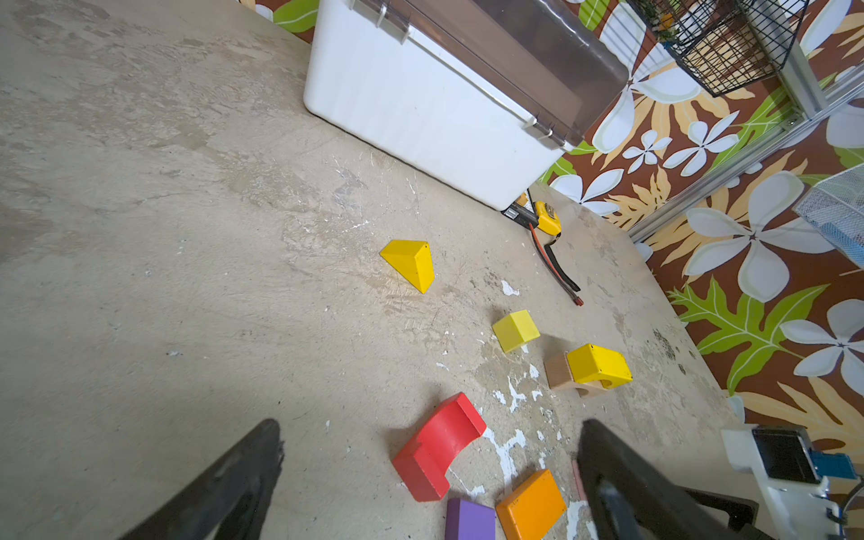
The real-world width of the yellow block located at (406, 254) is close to 3.8cm.
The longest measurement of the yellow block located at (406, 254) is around 5.4cm.
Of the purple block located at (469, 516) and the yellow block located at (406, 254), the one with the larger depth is the yellow block.
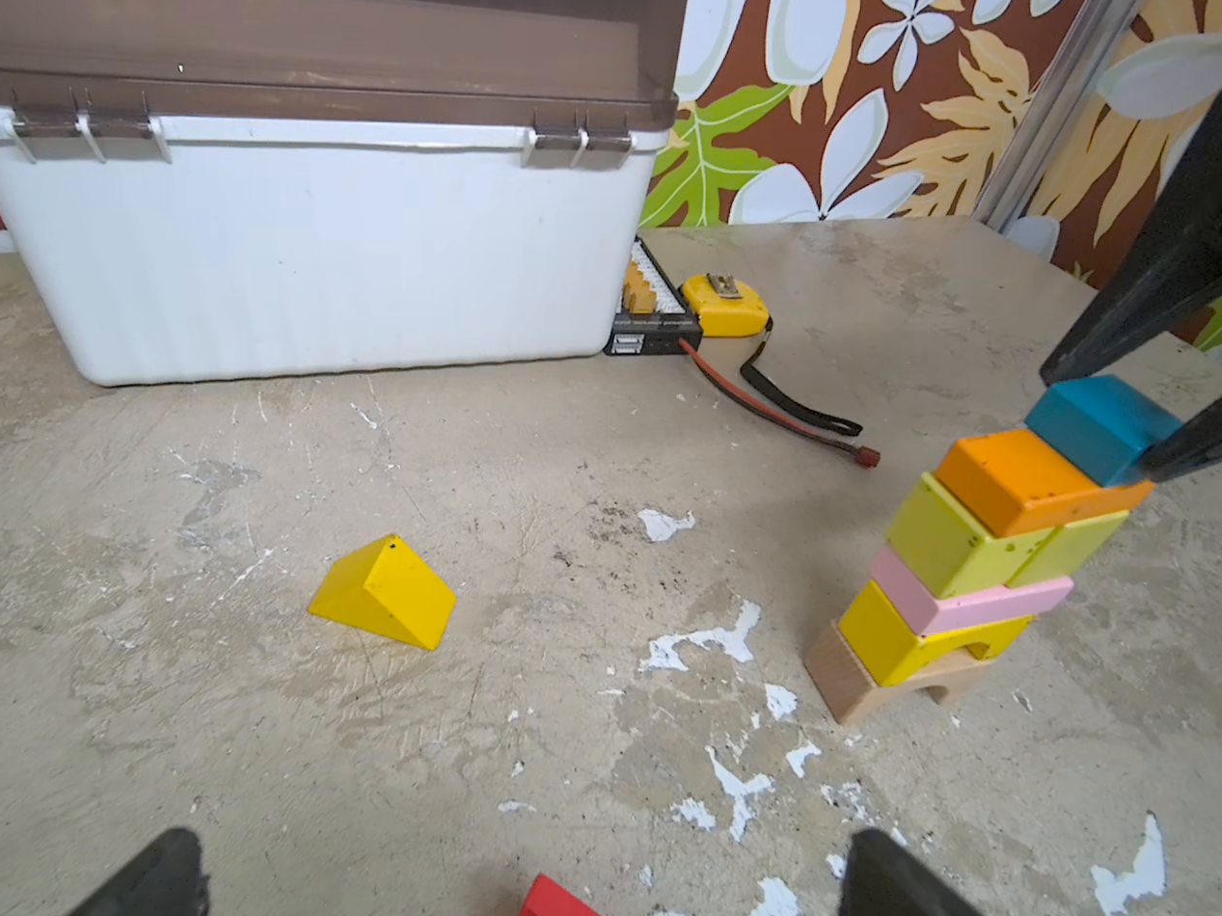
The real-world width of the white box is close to 12.7cm.
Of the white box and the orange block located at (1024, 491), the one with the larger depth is the white box.
